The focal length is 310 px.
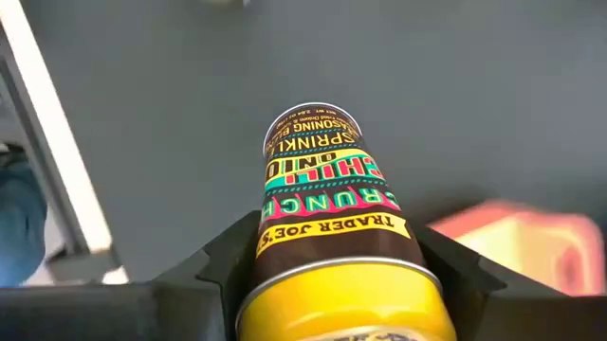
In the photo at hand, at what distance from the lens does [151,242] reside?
0.278m

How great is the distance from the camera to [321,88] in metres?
0.261

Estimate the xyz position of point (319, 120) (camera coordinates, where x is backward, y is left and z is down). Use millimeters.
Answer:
(-126, -6, -21)

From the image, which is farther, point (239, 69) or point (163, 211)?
point (163, 211)

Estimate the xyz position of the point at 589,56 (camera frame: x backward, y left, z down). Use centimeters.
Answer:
(-28.5, -26.6, -10.8)

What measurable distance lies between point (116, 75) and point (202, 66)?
66 mm

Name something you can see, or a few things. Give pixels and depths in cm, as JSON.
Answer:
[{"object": "yellow-lidded spice jar", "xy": [327, 218], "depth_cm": 7.7}, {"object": "lid", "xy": [346, 296], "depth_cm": 6.0}]

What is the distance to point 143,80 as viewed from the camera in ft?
0.789

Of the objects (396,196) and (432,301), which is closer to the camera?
(432,301)

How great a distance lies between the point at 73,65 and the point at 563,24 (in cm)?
41.3

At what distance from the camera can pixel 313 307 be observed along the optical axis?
60 millimetres

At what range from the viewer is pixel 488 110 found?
11.30 inches

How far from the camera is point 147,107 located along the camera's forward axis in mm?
246

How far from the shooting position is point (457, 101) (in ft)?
0.920

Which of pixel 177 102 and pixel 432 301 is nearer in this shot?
pixel 432 301

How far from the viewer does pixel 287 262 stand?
6.8cm

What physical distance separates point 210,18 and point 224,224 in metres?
0.173

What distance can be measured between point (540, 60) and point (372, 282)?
0.323 metres
